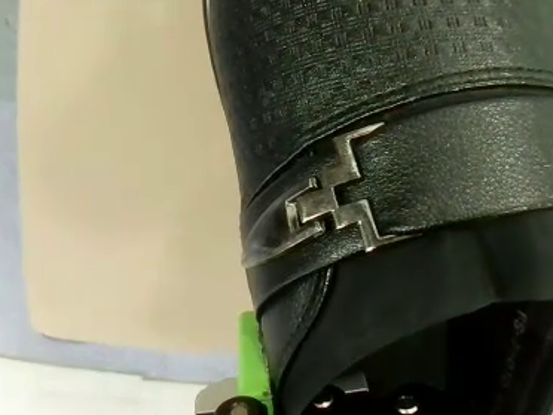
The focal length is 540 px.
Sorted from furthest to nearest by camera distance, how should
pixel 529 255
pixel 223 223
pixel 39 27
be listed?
pixel 223 223 > pixel 39 27 > pixel 529 255

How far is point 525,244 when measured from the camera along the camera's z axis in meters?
0.093

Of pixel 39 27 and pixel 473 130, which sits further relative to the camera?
pixel 39 27

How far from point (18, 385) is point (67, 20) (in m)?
1.428

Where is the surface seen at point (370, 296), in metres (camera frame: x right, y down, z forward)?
(0.017, 0.016, 0.097)

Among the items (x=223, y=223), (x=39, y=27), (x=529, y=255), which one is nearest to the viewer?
(x=529, y=255)

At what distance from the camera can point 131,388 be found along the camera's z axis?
1.482 metres

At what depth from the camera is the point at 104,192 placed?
1.231ft

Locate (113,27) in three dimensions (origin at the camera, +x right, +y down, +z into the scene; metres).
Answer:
(-0.106, -0.118, 0.328)

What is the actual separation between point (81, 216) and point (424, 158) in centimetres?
33.2

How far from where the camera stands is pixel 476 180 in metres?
0.095

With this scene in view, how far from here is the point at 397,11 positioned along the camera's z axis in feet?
0.344

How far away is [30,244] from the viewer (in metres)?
0.386

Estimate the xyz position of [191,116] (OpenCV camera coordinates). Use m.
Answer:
(-0.058, -0.062, 0.359)

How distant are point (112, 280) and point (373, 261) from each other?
345mm

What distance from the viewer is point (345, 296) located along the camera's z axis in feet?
0.324

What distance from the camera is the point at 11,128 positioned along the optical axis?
3.858 feet

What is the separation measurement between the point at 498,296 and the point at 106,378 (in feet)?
5.140

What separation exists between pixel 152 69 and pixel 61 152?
9.0cm

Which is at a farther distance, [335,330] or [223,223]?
[223,223]

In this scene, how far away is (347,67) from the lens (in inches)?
4.22

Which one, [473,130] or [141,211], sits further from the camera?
[141,211]

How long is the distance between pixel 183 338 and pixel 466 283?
1.222ft
